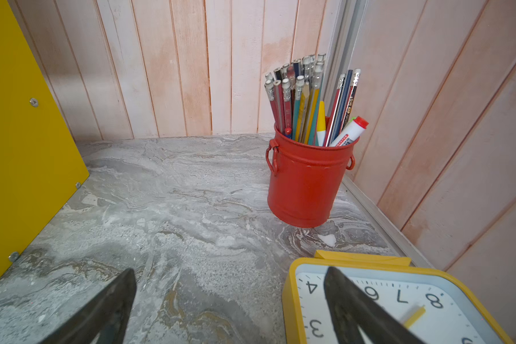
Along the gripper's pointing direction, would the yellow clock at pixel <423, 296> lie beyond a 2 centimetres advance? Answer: yes
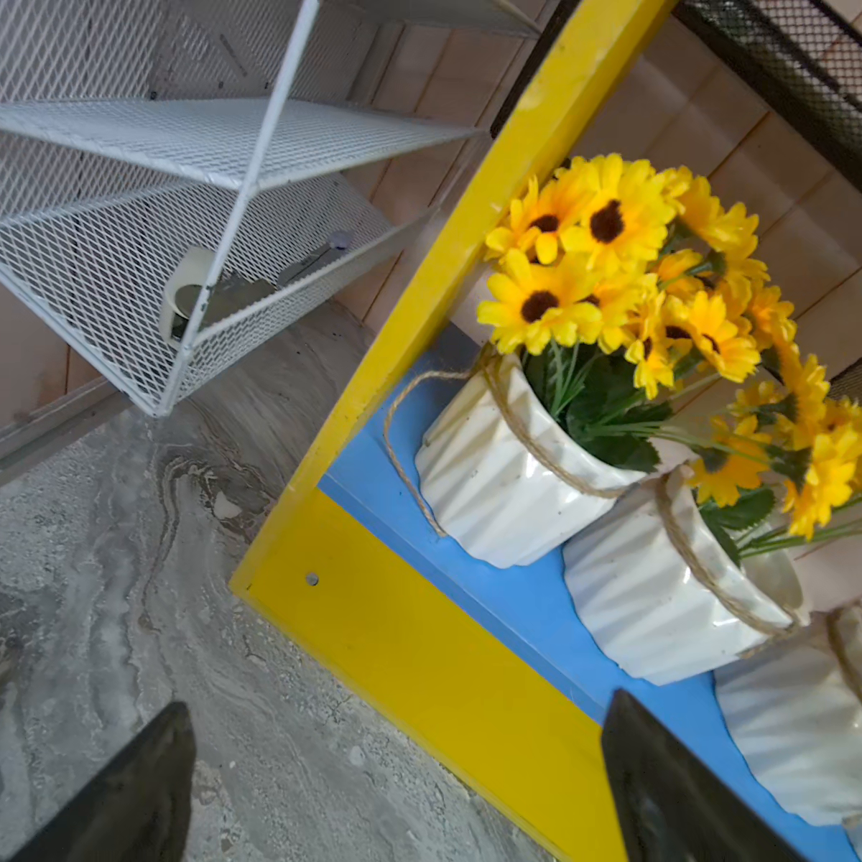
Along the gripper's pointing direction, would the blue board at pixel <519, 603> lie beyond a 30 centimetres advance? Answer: no
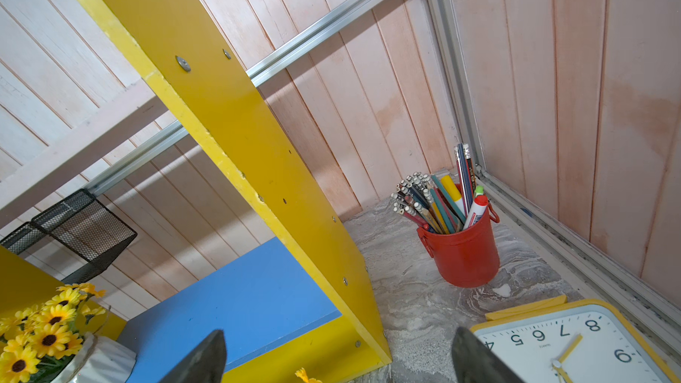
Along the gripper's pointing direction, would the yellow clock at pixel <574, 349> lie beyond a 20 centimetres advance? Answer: no
